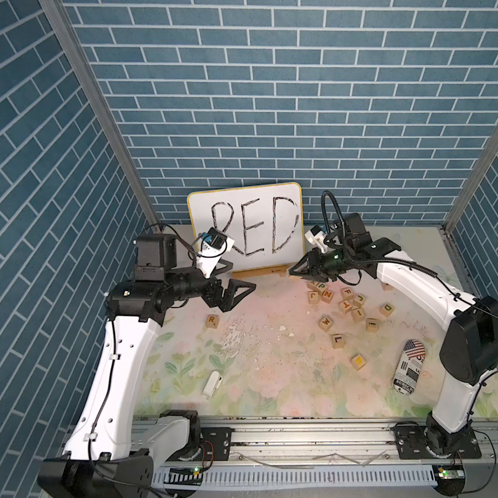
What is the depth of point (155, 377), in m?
0.861
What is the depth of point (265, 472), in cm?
71.8
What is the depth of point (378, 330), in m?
0.942
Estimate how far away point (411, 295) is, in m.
0.572
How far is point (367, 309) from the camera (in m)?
0.994
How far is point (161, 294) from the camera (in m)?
0.481
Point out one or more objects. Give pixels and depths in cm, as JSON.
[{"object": "wooden block red R", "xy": [211, 321], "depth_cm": 93.8}, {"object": "wooden block yellow letter", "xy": [357, 362], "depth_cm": 85.7}, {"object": "aluminium base rail", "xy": [356, 451], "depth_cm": 74.8}, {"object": "wooden block green letter", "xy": [386, 309], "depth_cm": 97.0}, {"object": "small white eraser", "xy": [215, 379], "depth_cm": 82.3}, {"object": "flag printed metal tin", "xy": [411, 361], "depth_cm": 85.8}]
